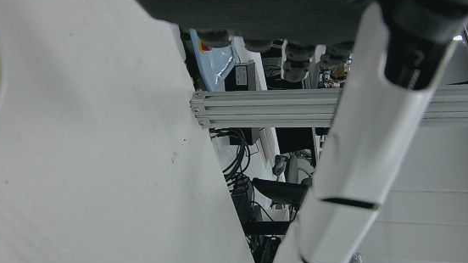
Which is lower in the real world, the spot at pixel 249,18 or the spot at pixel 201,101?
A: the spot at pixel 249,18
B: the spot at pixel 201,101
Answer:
B
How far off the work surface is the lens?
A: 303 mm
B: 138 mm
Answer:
A
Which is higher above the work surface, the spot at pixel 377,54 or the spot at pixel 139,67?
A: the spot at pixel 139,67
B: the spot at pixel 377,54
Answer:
B
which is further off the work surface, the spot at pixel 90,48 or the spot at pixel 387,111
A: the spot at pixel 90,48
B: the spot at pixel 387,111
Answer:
B
